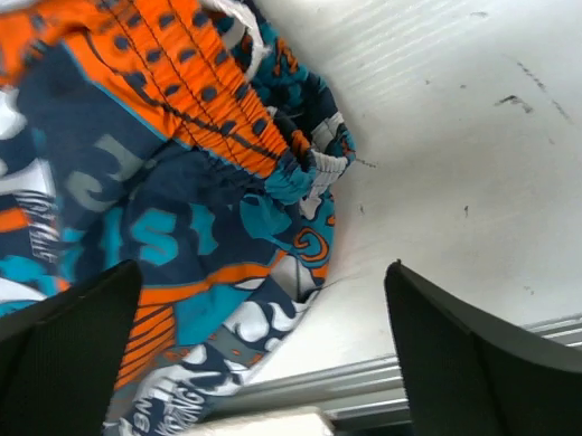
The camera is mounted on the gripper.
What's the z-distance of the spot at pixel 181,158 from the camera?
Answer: 6.5 inches.
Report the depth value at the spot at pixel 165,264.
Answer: 7.4 inches.
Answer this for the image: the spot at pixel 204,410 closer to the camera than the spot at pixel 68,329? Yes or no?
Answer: No.
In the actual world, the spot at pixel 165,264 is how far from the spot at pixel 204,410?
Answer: 7.9 inches.
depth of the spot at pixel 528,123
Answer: 7.5 inches.
